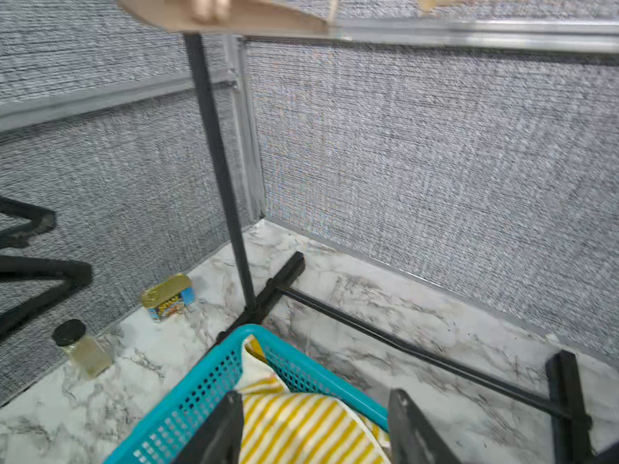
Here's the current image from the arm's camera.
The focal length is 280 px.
Operator: The yellow-striped towel at (311, 452): how far in front of the fingers, along the direction the hand points?
[A] 10.4 centimeters
[B] 21.4 centimeters
[C] 14.9 centimeters
Robot: [C] 14.9 centimeters
Operator: From the tips of the fingers, how far forward along the approach axis is the basket at (136, 463)?
[A] 14.1 centimeters
[B] 7.4 centimeters
Robot: [A] 14.1 centimeters
Operator: Could you tell me how far to the left or right the yellow-striped towel at (311, 452) is from the fingers?
Robot: 0.8 centimeters to the left.
Operator: Please tell me how far I should go up or down in the gripper frame to center on the basket at (136, 463).
[A] 29.9 centimeters down
[B] 29.9 centimeters up
Robot: [A] 29.9 centimeters down
Operator: how far is the basket at (136, 463) off the gripper centerline, left or right?
[A] 22.8 centimeters to the left
[B] 22.8 centimeters to the right
Robot: [A] 22.8 centimeters to the left
